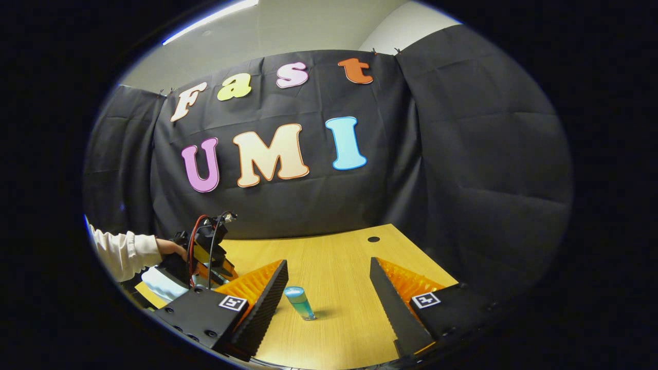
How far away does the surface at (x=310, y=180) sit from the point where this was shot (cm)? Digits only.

79.5

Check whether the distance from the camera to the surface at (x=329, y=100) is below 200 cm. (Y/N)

Y

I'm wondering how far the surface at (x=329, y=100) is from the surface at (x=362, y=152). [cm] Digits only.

40.5

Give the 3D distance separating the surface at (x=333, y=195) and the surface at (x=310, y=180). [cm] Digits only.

14.1

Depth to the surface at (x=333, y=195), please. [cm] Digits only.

80.1

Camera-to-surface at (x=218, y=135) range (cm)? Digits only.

74.7

